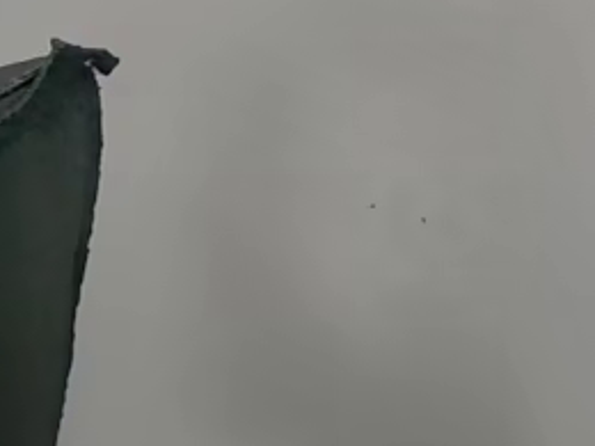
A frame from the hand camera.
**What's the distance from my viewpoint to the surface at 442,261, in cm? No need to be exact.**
13

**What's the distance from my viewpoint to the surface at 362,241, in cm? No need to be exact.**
13

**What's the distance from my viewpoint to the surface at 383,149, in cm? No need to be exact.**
14

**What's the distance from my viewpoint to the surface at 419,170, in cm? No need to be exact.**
14

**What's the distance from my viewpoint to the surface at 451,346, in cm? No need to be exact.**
12

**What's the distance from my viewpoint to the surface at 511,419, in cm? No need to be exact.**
12

